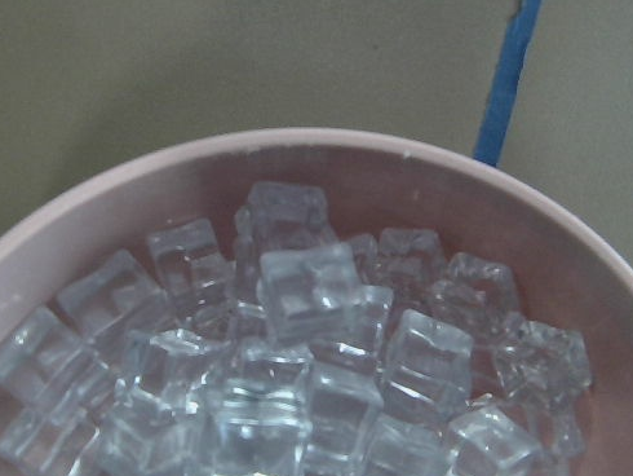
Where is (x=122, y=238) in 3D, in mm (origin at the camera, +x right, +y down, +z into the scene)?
(-54, 0, 166)

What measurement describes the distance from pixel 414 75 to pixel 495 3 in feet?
0.130

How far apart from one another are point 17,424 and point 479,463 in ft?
0.438

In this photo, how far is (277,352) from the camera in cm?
15.8

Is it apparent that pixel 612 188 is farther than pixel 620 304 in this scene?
Yes

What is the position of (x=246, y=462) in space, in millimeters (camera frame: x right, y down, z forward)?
(-17, 55, 144)

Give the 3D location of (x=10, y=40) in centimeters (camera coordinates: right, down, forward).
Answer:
(-10.8, -7.0, 20.9)

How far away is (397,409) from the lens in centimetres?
17.6

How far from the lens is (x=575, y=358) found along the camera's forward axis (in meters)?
0.171

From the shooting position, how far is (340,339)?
0.164 meters

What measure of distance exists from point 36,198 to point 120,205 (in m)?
0.099

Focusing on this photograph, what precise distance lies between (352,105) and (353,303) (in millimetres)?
93

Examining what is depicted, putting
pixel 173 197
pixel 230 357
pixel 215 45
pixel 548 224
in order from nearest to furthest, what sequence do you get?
pixel 548 224 → pixel 173 197 → pixel 230 357 → pixel 215 45

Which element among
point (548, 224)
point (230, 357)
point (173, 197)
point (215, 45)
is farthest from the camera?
point (215, 45)

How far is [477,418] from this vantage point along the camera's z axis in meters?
0.178

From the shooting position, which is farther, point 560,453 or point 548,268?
point 560,453

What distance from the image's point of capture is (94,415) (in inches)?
6.79

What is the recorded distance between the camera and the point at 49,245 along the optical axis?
13.1 cm

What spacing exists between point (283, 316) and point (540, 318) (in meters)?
0.077

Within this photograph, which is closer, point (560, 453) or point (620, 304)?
point (620, 304)

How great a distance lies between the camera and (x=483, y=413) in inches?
7.02

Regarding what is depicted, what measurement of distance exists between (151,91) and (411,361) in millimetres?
131

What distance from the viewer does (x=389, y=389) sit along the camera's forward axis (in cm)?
17.5
